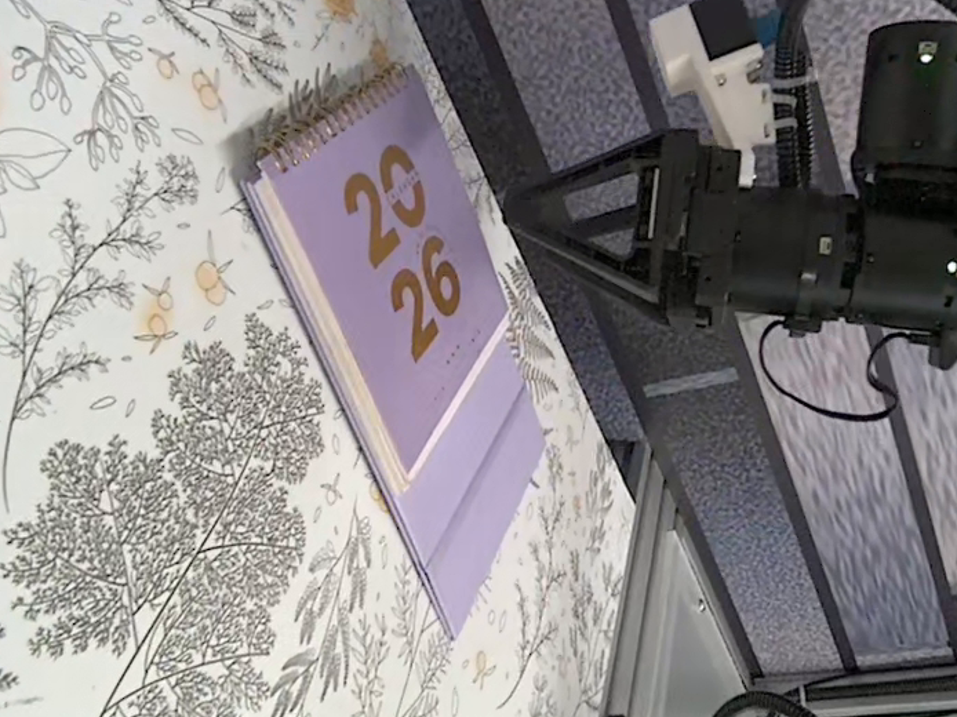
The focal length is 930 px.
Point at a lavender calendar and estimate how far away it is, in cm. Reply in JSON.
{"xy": [359, 197], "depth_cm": 40.2}
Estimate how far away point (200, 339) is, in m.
0.317
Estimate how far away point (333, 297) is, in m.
0.368
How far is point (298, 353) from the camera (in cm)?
36.5
